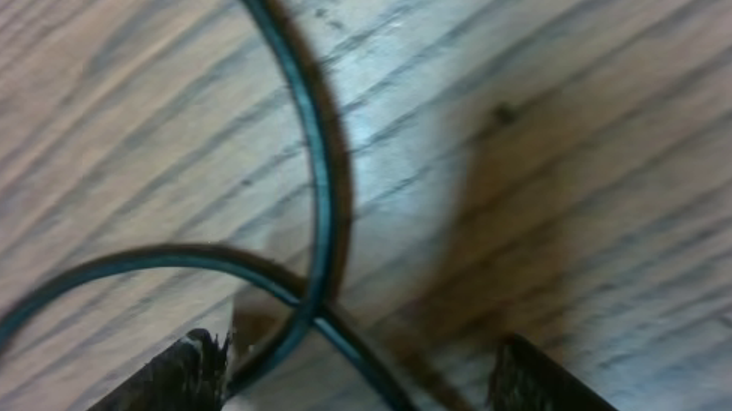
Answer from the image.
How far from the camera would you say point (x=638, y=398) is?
9.6 cm
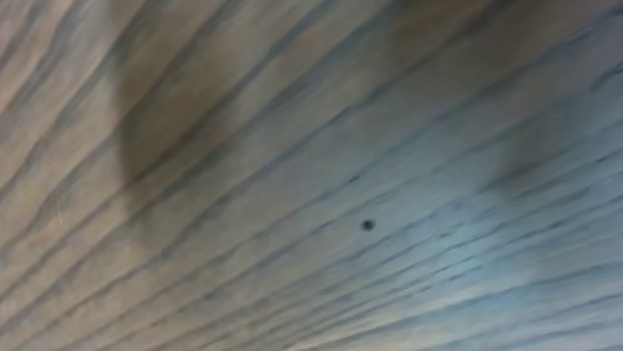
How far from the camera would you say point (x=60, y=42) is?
11.3 cm
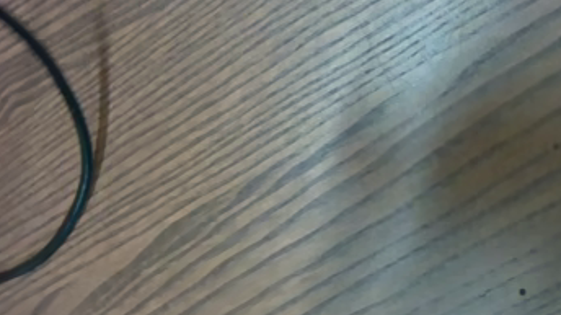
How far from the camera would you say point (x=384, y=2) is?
20.2 cm
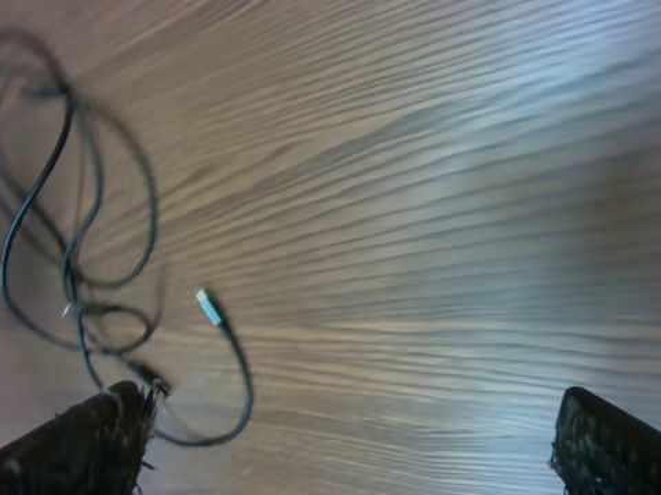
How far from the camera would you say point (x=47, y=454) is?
6.6 cm
